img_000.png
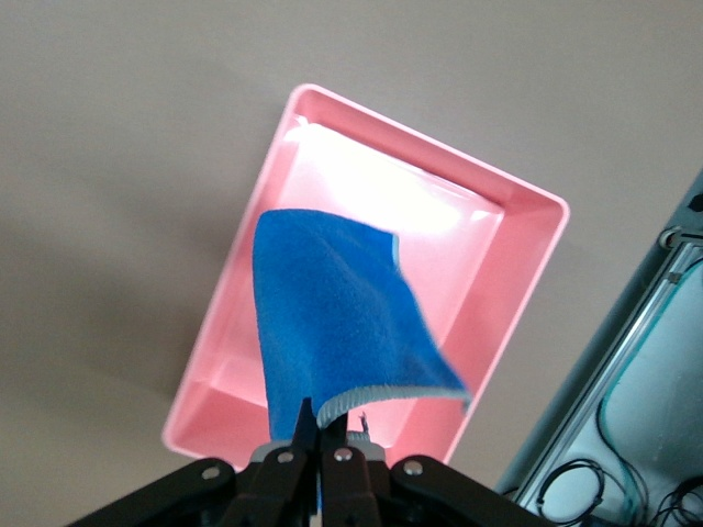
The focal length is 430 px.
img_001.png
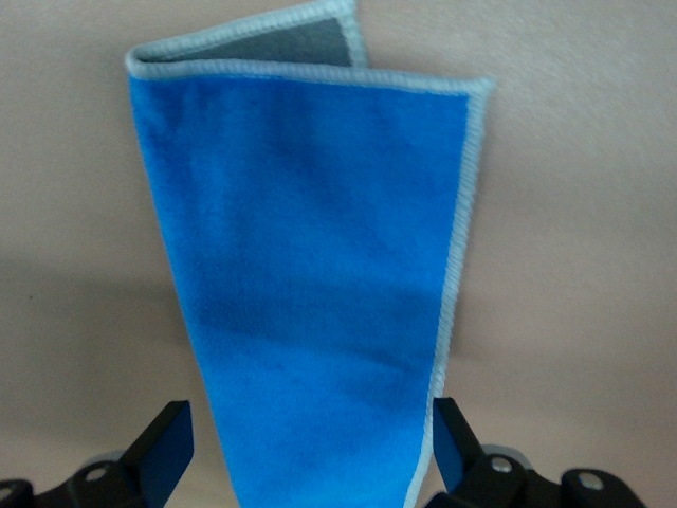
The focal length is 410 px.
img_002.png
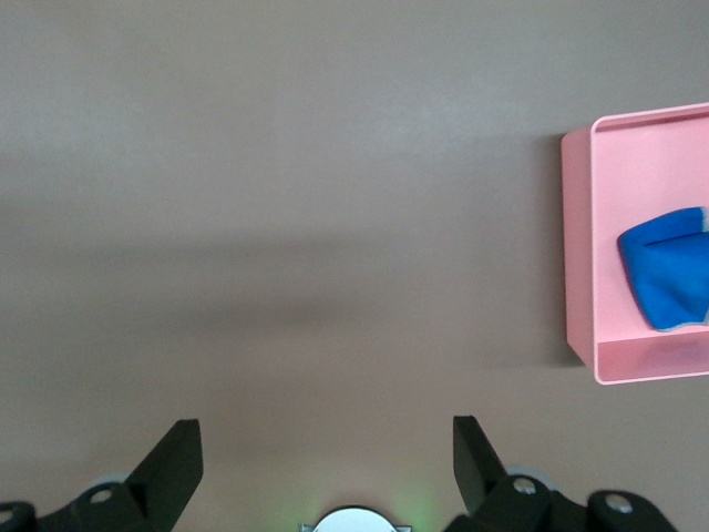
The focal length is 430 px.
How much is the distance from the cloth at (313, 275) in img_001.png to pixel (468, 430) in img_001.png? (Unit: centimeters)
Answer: roughly 8.8 cm
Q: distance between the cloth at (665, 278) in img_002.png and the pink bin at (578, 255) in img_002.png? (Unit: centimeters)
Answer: roughly 13.1 cm
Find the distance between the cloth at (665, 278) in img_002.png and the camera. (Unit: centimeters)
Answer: I'd estimate 56.3 cm.
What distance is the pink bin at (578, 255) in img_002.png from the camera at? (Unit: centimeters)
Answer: Approximately 54.3 cm.
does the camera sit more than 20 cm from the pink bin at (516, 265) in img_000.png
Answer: Yes
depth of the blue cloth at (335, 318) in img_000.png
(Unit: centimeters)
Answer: About 16.2 cm from the camera.
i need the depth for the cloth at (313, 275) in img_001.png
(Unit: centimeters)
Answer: Maybe 18.0 cm.
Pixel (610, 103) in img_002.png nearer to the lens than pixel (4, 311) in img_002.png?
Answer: Yes
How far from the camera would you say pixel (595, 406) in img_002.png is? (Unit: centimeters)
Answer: 64.4 cm.
